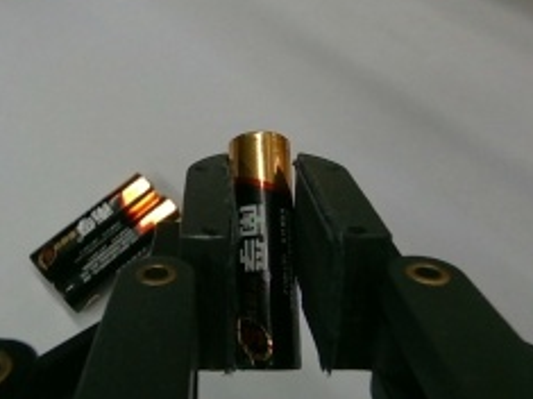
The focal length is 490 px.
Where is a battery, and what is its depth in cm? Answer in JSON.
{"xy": [266, 304], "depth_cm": 8.7}
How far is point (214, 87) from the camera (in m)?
0.22
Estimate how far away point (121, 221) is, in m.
0.18
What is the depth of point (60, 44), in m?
0.24
